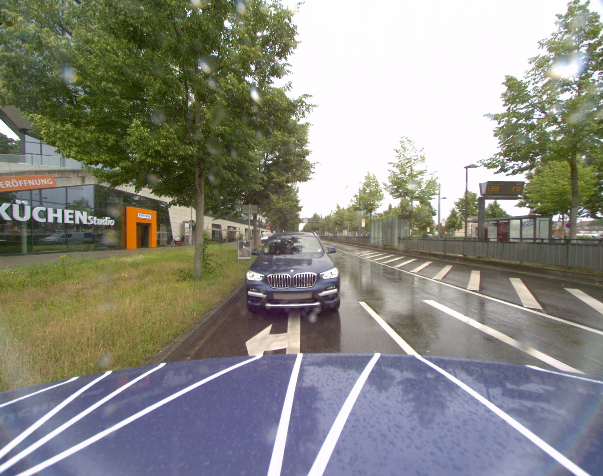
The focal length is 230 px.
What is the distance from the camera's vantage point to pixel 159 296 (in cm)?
521

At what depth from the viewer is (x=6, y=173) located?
13171mm

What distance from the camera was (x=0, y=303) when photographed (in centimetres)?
458

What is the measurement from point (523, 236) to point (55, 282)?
102 feet

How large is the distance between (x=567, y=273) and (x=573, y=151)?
11.9 ft

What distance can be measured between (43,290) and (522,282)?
13614 mm

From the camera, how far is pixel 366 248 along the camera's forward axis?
82.6ft

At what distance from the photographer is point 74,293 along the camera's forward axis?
219 inches

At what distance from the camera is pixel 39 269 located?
8415 millimetres

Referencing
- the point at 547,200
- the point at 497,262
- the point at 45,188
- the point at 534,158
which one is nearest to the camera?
the point at 534,158

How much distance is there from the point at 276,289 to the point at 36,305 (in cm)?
502

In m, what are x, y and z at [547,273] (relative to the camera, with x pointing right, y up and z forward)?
(7.87, -1.13, 7.35)

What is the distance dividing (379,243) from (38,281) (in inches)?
899

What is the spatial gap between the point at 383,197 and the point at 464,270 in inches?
718

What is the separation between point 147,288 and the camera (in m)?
6.26

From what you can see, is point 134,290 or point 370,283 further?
point 370,283

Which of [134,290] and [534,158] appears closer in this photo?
[134,290]

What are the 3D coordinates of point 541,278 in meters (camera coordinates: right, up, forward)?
(7.87, -1.32, 7.55)

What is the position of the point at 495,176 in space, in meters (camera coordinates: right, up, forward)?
(7.60, 2.41, 9.04)

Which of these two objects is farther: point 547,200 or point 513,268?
point 547,200

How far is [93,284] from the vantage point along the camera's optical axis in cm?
653

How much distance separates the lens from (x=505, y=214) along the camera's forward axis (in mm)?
35919

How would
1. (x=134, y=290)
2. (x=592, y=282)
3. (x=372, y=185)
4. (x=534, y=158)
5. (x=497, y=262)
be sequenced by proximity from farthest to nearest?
(x=372, y=185) > (x=497, y=262) > (x=534, y=158) > (x=592, y=282) > (x=134, y=290)
